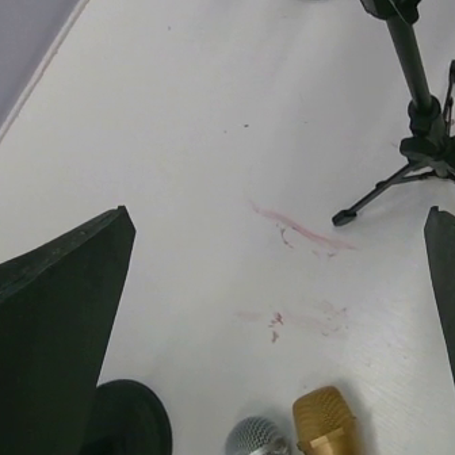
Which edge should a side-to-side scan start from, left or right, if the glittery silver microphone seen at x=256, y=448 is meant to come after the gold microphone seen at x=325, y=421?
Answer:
Right
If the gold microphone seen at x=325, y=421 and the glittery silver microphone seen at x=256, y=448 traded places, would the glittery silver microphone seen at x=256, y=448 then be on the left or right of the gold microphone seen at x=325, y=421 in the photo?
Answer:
Right
